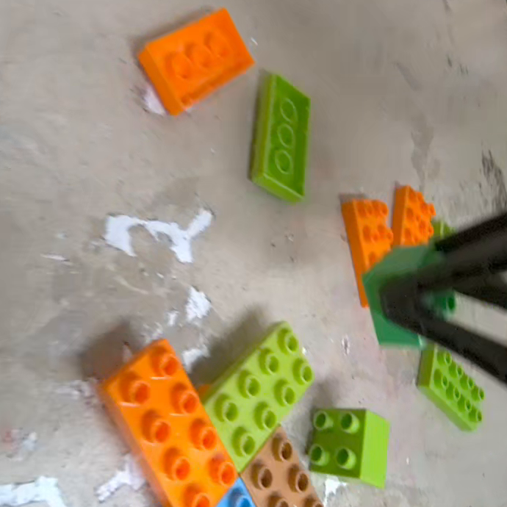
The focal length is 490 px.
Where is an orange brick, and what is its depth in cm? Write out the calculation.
Pixel: (152, 400)
Opposite edges: (138, 458), (208, 418)
Size in the image = sqrt((208 - 138)**2 + (458 - 418)**2) = 81 px
True size ~ 3.2 cm
Distance from the camera = focal length * true size / size in the image = 490 * 3.2 / 81 = 19.4 cm
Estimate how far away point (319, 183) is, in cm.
30.8
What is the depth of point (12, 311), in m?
0.18
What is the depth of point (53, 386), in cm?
18.5
